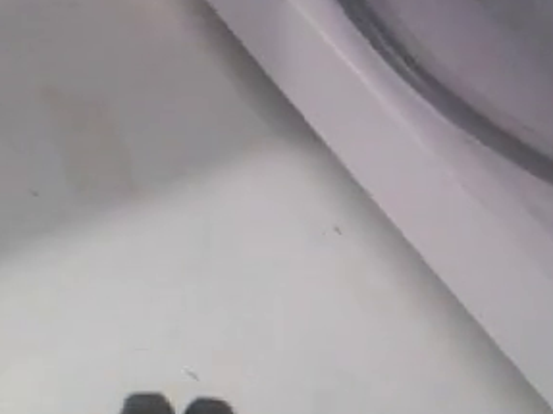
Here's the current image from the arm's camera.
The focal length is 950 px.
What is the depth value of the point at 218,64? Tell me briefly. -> Estimated at 13.6 inches.
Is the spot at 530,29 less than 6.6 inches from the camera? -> no
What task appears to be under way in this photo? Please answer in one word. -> Unclear
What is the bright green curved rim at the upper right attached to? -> The rim is dark grey, not green; it is on a white object.
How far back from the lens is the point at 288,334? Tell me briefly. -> It's roughly 11.2 inches from the lens.
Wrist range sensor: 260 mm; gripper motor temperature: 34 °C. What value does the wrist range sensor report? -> The wrist range sensor reports 260 mm.
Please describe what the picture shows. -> The picture shows a pale, partly shadowed surface with a few small dark specks, a white object with a curved dark grey rim at the upper right, and two dark gripper tips at the bottom edge.
